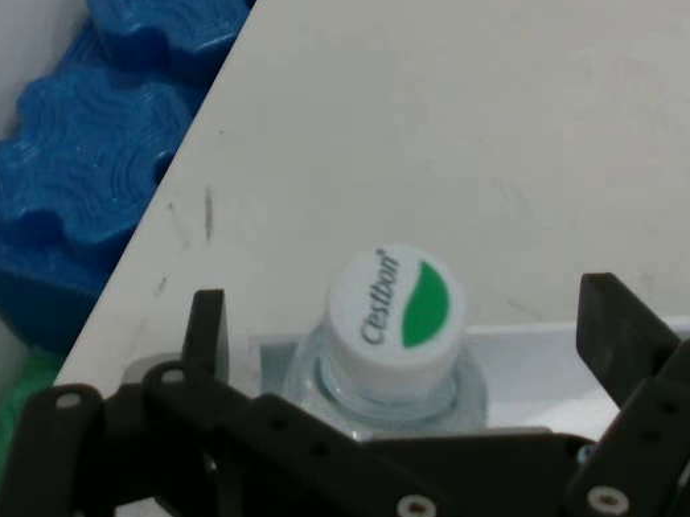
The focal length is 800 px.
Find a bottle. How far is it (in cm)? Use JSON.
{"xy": [382, 370], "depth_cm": 17.2}
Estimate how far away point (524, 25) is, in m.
0.469
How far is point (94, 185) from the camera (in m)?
0.461
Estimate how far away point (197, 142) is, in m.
0.438
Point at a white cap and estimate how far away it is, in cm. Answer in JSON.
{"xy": [394, 315], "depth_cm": 17.6}
